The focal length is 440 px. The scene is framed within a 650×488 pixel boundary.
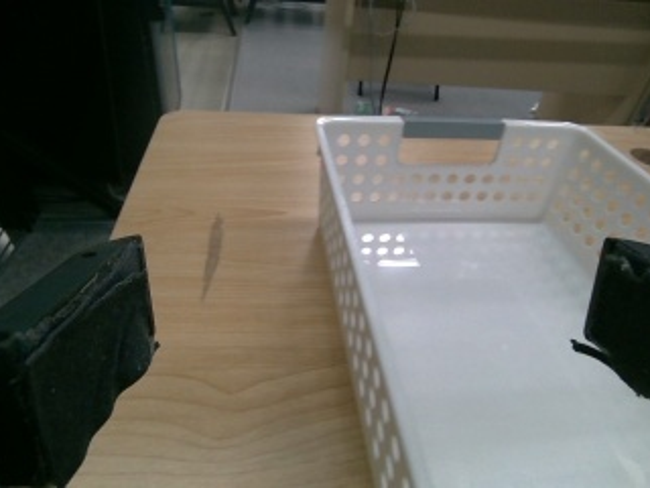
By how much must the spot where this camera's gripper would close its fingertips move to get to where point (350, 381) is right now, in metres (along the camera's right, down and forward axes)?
(0.005, 0.068, 0.129)

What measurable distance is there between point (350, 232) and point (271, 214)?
0.512ft

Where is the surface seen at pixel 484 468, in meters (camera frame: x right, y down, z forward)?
(0.076, 0.108, 0.210)

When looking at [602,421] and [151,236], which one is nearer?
[602,421]

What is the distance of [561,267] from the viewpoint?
13.03 inches

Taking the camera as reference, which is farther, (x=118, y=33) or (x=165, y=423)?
(x=118, y=33)

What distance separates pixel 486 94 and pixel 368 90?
726 mm

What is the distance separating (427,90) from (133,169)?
169.2 cm

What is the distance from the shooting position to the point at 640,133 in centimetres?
55.5

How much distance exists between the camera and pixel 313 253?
12.69 inches

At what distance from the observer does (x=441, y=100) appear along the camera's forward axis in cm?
234.8

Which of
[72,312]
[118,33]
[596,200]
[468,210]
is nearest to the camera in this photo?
[72,312]

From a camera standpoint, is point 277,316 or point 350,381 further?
point 277,316

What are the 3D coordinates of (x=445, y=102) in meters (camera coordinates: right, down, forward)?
(0.636, -0.744, 2.321)

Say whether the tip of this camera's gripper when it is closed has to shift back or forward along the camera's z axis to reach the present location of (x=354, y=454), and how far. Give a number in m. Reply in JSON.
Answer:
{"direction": "forward", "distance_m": 0.098}

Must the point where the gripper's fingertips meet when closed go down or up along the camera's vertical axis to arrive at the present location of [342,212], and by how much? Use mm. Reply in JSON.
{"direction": "up", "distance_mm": 23}

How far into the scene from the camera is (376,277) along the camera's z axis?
0.30 meters

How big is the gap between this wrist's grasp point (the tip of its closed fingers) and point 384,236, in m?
0.23

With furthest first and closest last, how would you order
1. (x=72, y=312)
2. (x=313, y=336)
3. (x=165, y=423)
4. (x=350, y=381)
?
(x=313, y=336)
(x=350, y=381)
(x=165, y=423)
(x=72, y=312)

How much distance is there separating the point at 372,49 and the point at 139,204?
4.250 ft

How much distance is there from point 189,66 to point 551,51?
1.83 m

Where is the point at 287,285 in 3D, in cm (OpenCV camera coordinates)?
(-2.5, 2.8, 29.5)

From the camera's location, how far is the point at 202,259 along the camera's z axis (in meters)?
0.31

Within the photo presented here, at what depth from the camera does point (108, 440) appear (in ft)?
0.68

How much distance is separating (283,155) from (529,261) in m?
0.24

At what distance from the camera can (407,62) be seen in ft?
4.88

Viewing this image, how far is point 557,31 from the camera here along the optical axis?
1.48 meters
